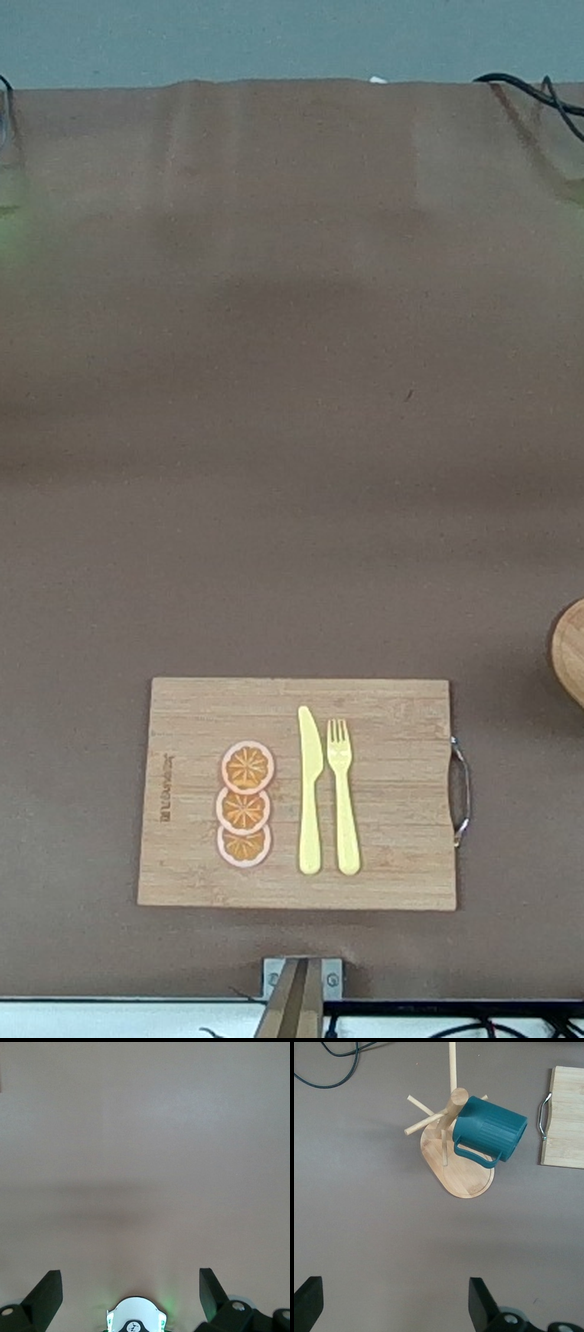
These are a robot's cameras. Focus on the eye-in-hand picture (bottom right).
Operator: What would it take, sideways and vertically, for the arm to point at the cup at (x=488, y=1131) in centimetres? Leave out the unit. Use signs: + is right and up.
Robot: [12.7, 14.5]
